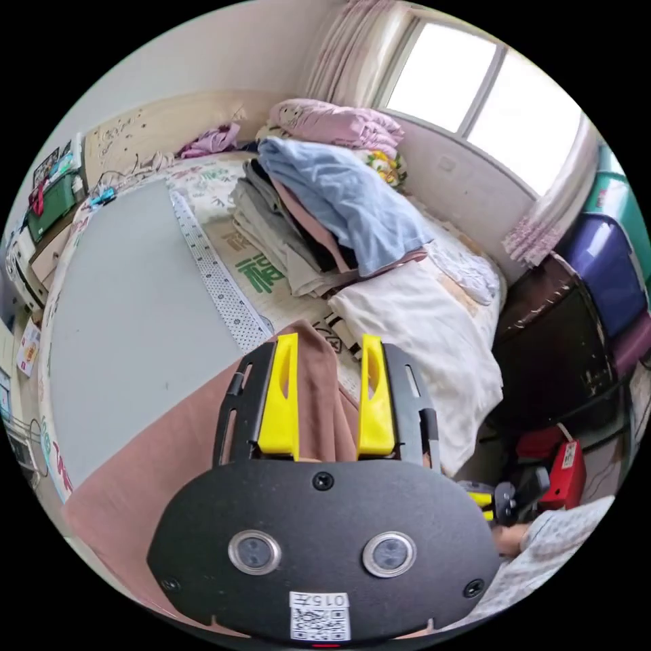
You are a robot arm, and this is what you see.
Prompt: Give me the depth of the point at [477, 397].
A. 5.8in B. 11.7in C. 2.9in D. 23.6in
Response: B. 11.7in

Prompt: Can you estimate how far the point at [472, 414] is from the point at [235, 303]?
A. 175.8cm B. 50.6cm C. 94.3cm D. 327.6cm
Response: B. 50.6cm

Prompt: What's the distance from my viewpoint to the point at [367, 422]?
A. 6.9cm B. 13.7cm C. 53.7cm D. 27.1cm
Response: A. 6.9cm

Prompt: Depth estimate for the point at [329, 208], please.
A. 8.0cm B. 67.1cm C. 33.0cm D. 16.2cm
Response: C. 33.0cm

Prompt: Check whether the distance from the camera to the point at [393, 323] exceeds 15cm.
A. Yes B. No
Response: A. Yes

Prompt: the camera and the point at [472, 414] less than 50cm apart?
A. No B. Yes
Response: B. Yes

